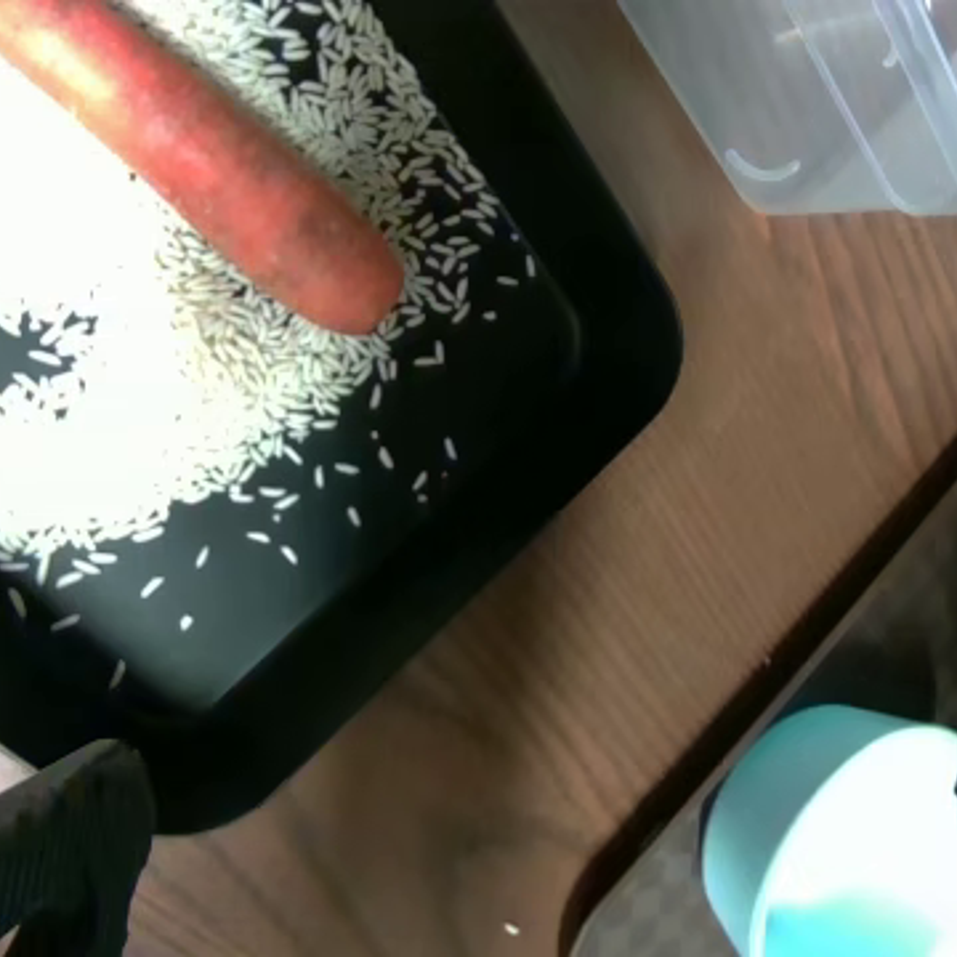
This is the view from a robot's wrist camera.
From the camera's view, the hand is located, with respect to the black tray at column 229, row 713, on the right.
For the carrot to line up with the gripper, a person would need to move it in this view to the right.
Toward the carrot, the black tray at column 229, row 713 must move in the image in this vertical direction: up.
